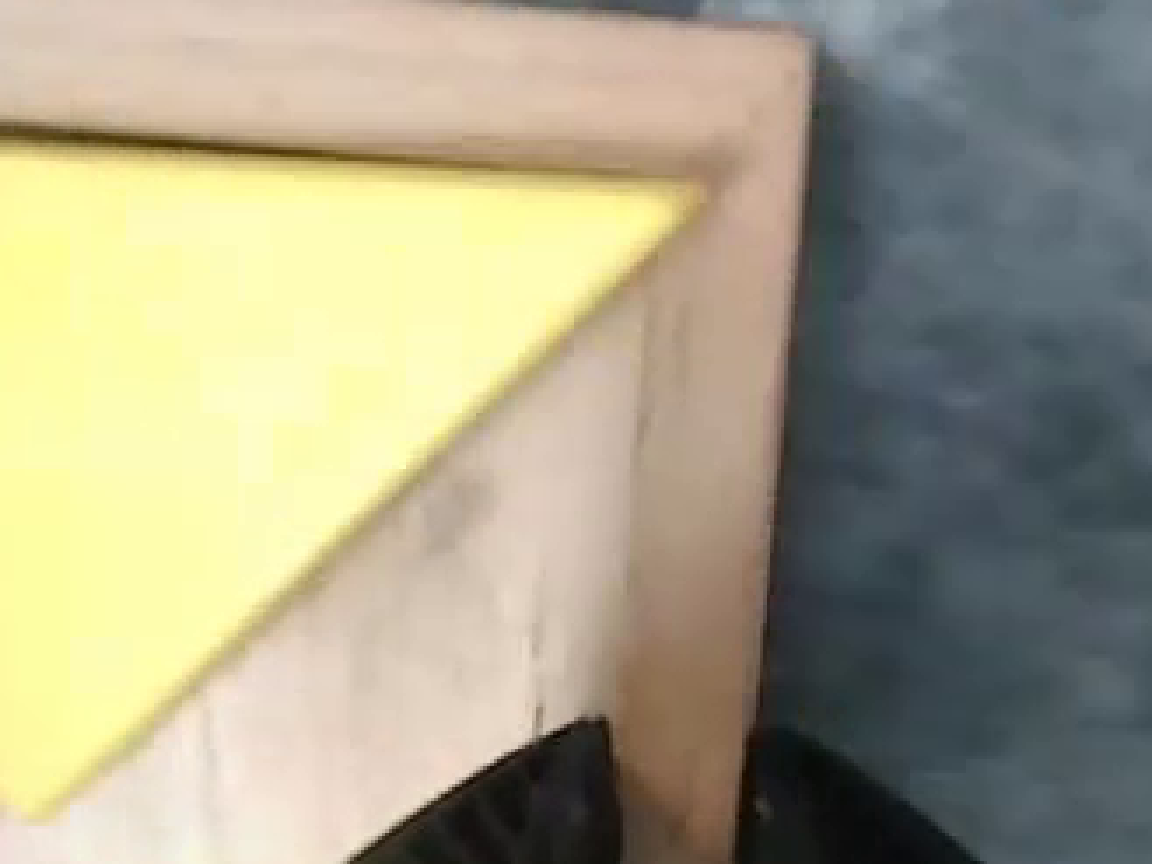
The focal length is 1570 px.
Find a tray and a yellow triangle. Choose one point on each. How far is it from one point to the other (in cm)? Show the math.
Tray: at (705, 386), depth ≈ 11.2 cm
Yellow triangle: at (78, 372), depth ≈ 11.0 cm
Offset across the image ≈ 4.4 cm
Depth offset = 11.2 - 11.0 = 0.2 cm
Distance = sqrt(offset across the image^2 + depth offset^2) = sqrt(4.4^2 + 0.2^2) = 4.4 cm
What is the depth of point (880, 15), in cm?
11.2
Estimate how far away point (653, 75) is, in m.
0.106
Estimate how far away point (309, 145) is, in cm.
10.8
